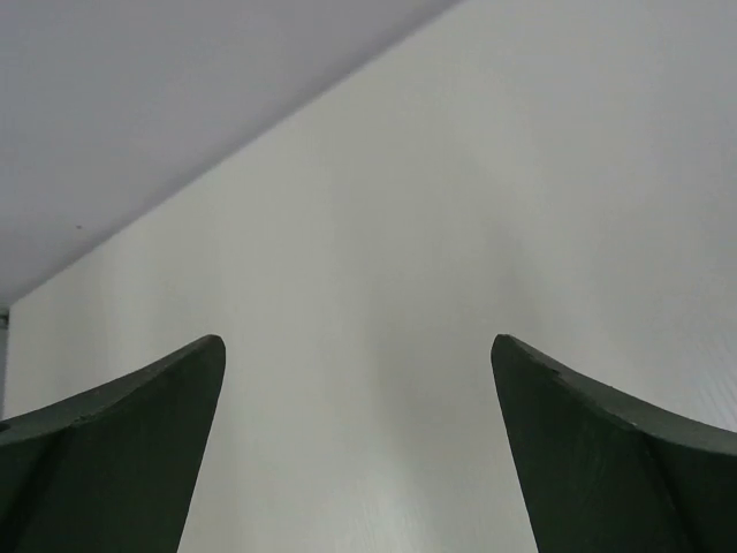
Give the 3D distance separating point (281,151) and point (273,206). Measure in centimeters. 7.2
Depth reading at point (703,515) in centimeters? 5.9
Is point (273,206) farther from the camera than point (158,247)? No
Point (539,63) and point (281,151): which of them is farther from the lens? point (281,151)
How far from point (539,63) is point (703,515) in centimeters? 42.1
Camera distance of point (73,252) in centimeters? 67.8
